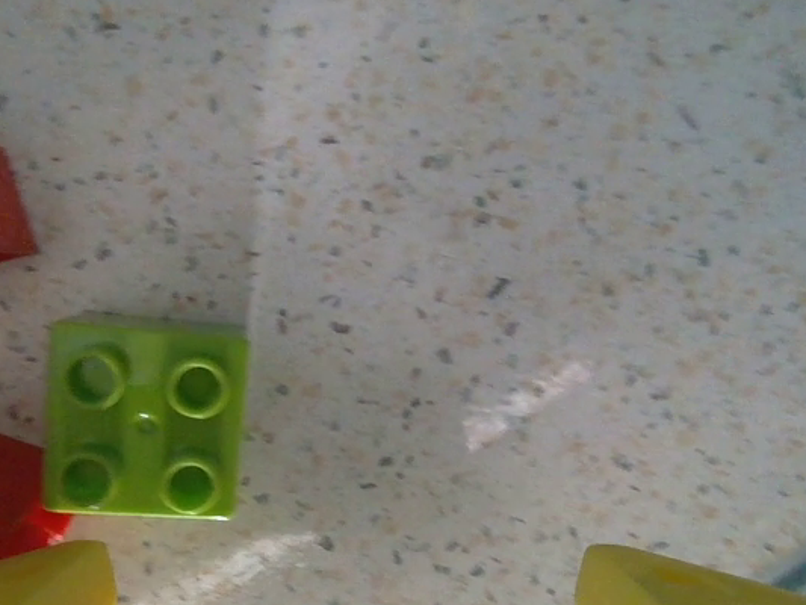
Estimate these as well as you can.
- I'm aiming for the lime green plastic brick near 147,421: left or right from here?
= left
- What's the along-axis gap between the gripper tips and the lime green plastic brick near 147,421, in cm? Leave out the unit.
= 1.2
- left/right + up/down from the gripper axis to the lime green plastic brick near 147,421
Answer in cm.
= left: 3.2, up: 2.0
